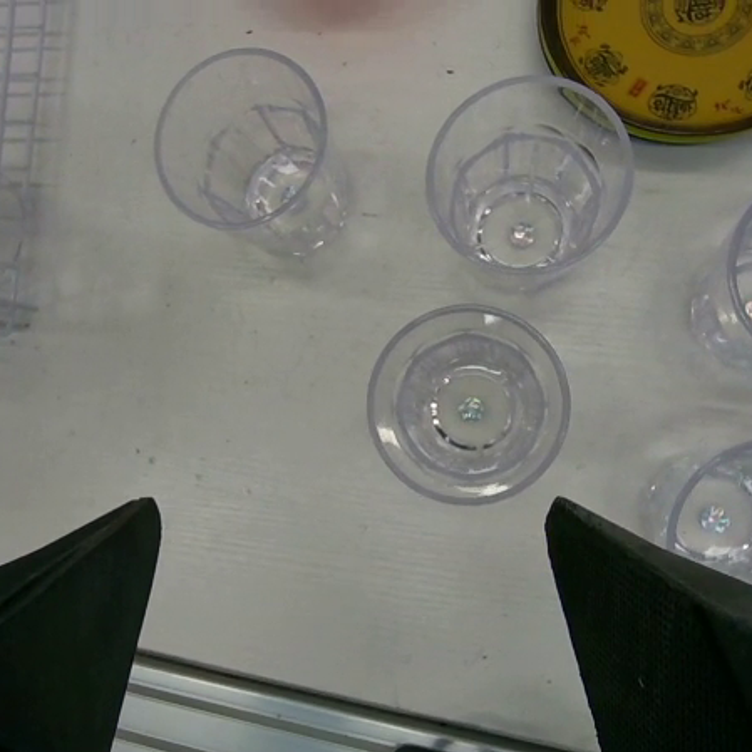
What is the lateral distance, with direction, from the gripper tips to the yellow patterned plate at 692,71? A rough figure will do.
=> It comes to 17 centimeters to the right.
How much approach distance remains between the fingertips and the yellow patterned plate at 692,71? A rough figure will do.
=> About 26 centimeters along the axis.
